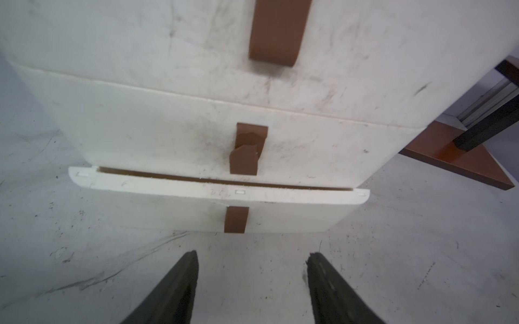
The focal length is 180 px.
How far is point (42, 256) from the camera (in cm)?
16.5
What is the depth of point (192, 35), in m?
0.078
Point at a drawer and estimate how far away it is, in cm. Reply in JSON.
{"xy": [132, 128], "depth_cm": 11.0}
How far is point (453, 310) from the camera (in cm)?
20.8
